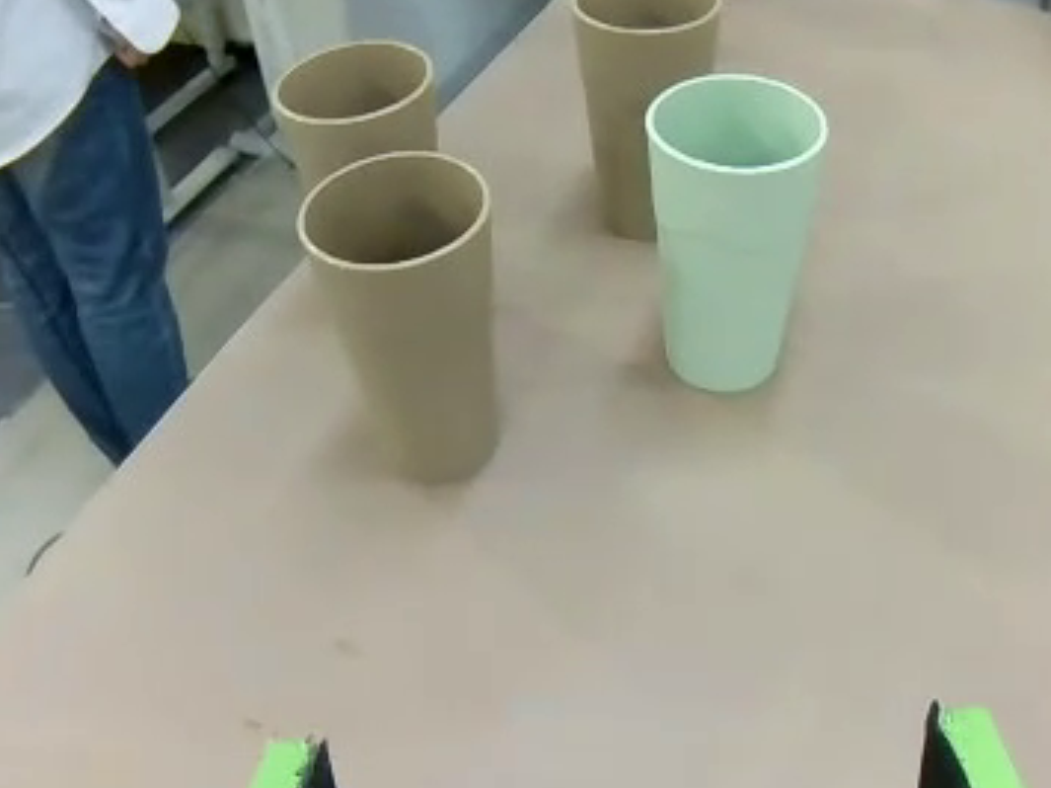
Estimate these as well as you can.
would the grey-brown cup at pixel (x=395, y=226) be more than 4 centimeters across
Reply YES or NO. YES
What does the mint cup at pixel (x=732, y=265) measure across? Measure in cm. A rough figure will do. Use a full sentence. Edge to edge, the mint cup at pixel (x=732, y=265) spans 8 centimeters.
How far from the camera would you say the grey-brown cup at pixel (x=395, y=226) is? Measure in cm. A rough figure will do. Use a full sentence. Looking through the camera, the grey-brown cup at pixel (x=395, y=226) is about 52 centimeters away.
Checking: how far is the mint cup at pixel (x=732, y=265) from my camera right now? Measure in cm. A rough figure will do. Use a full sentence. The camera sees the mint cup at pixel (x=732, y=265) at a depth of 52 centimeters.
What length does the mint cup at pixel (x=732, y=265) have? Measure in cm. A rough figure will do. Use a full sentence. The physical length of the mint cup at pixel (x=732, y=265) comes to roughly 17 centimeters.
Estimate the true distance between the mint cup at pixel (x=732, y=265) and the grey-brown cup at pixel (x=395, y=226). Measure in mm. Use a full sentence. As the crow flies, the mint cup at pixel (x=732, y=265) to the grey-brown cup at pixel (x=395, y=226) is 168 millimeters.
